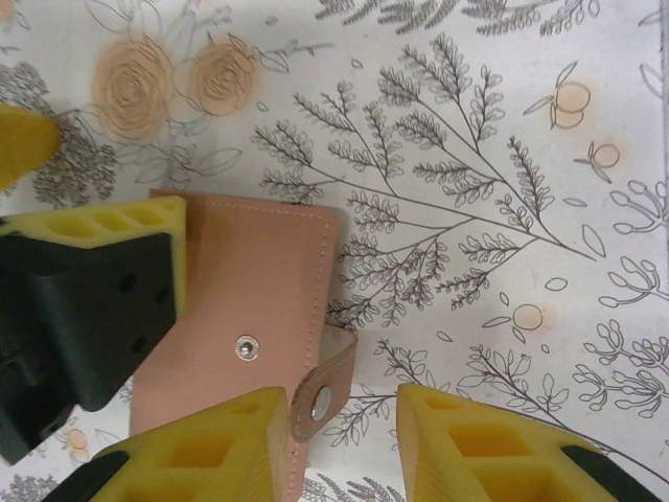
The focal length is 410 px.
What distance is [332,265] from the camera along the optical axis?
0.150 meters

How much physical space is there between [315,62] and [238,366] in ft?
0.368

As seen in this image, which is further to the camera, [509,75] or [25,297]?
[509,75]

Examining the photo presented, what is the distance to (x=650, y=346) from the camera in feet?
0.409

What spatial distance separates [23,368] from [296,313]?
0.076 m

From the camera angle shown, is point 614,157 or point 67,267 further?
point 614,157

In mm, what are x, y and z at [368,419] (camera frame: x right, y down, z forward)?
(12, 64, 153)

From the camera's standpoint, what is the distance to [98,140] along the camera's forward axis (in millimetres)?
173

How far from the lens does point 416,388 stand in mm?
86

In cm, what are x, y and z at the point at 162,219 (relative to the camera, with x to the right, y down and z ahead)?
(-5.6, -1.0, 12.9)

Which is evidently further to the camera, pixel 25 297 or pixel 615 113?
pixel 615 113

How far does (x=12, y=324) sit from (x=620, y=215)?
0.536 ft

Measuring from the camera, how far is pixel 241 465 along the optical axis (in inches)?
2.38

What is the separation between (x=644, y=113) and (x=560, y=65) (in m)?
0.028

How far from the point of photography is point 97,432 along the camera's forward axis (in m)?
0.193

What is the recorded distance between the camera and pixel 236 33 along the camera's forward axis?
15.0 cm

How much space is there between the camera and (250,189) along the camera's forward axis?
156 mm

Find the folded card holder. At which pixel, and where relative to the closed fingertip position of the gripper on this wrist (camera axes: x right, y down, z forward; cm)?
(262,282), offset (-2.7, -2.4, 5.0)
